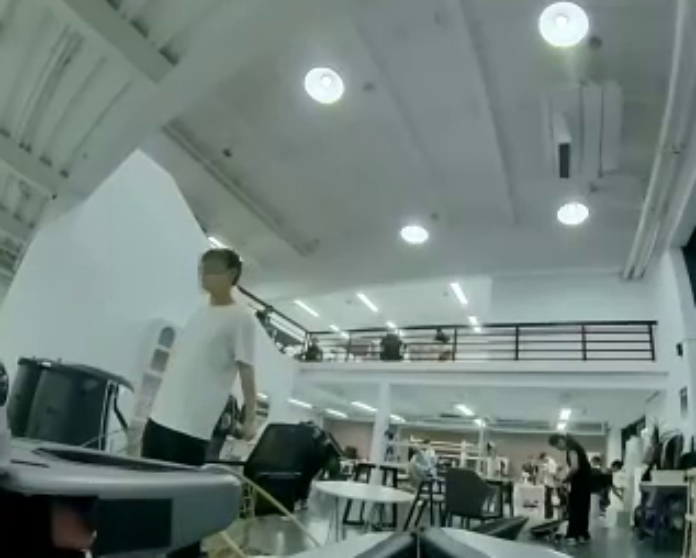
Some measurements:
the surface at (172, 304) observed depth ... 3.809 meters
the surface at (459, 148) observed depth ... 5.068 meters
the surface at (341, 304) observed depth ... 8.111 meters
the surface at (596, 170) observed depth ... 4.037 meters
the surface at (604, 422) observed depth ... 4.885 meters
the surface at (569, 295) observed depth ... 5.305 meters
